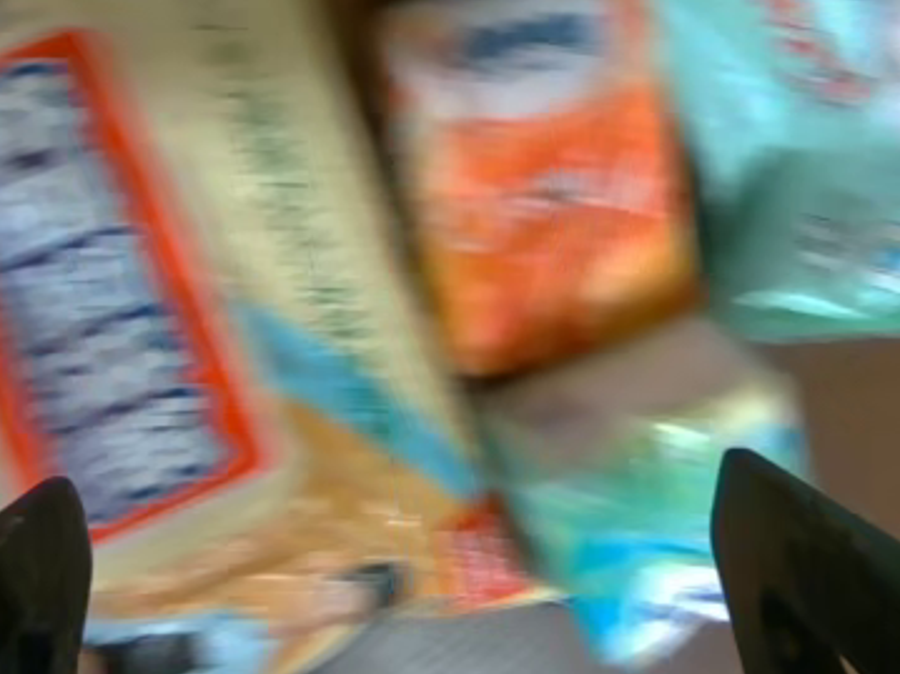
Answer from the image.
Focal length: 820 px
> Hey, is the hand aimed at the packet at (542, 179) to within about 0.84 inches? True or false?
false
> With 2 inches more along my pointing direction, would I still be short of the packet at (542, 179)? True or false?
true
